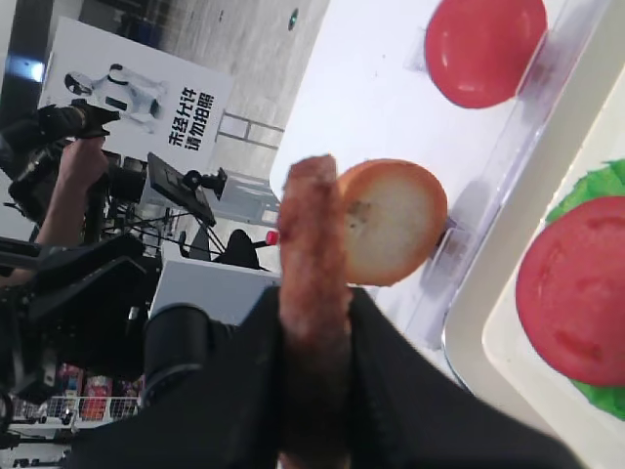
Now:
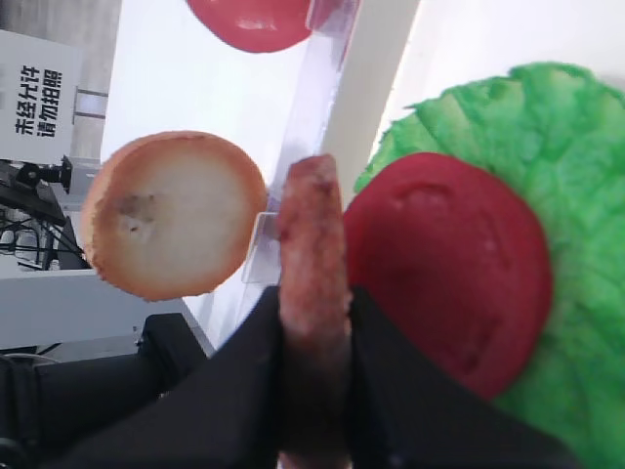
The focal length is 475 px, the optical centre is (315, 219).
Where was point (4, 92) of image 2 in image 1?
[165, 107]
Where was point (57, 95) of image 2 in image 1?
[206, 115]
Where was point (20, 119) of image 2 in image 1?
[173, 132]
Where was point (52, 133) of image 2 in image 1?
[197, 147]
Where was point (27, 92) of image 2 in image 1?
[183, 110]
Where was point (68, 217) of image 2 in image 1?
[217, 220]
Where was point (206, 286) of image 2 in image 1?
[388, 281]
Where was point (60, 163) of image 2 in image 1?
[215, 173]
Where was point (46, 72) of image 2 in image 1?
[201, 95]
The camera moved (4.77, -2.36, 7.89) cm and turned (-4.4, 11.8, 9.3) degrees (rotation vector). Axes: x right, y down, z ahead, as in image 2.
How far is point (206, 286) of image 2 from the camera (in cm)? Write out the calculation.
Match in image 1: (388, 281)
Lens distortion: small
Without the rotation = (388, 281) rotated by (4.4, -11.8, -9.3) degrees = (296, 239)
Parallax in x = 296 - 206 = 90 px
Pixels from centre = 296 - 315 = -19 px
Depth = (focal length * move right - pixels from centre * move ahead) / parallax = (475 * 4.77 - (-19) * 7.89) / 90 = (2265.75 - (-149.91)) / 90 = 2415.66 / 90 = 26.8 cm
